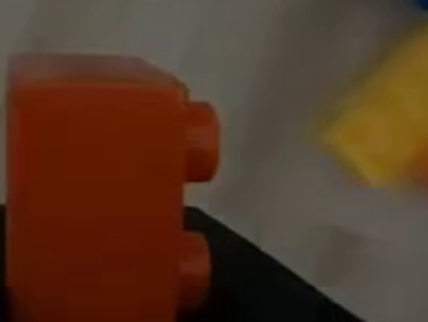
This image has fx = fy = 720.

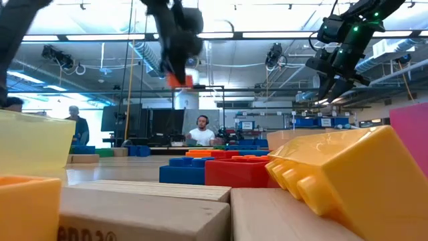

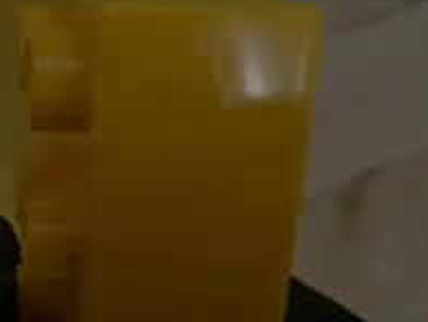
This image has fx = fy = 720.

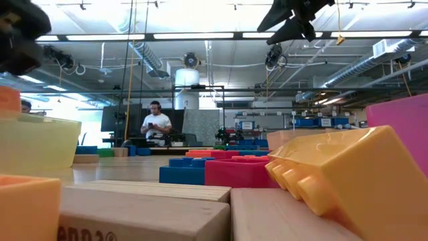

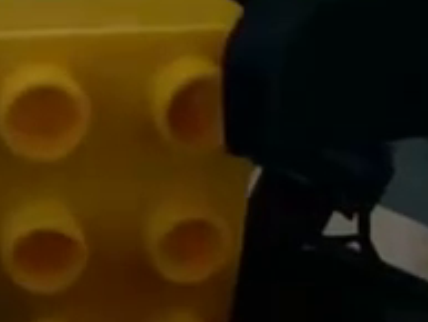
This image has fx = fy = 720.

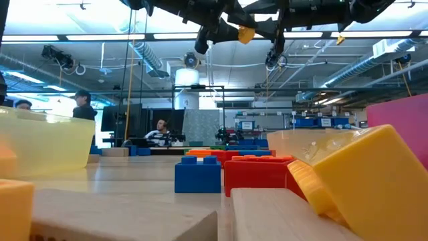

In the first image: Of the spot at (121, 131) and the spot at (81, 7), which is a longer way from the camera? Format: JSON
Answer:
{"value": "spot at (81, 7)"}
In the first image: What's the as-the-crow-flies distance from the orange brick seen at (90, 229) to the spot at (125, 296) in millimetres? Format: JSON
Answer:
{"value_mm": 9}
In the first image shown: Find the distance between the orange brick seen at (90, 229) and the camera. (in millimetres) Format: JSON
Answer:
{"value_mm": 81}
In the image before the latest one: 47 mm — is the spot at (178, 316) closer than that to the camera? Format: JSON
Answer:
{"value": false}
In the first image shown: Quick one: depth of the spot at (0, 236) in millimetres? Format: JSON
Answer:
{"value_mm": 91}
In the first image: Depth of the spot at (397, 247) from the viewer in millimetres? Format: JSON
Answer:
{"value_mm": 328}
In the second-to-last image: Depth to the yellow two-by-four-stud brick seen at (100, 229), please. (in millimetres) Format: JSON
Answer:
{"value_mm": 81}
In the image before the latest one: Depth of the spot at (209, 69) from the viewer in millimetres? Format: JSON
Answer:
{"value_mm": 75}
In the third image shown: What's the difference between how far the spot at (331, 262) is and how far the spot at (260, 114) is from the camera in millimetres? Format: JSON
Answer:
{"value_mm": 179}
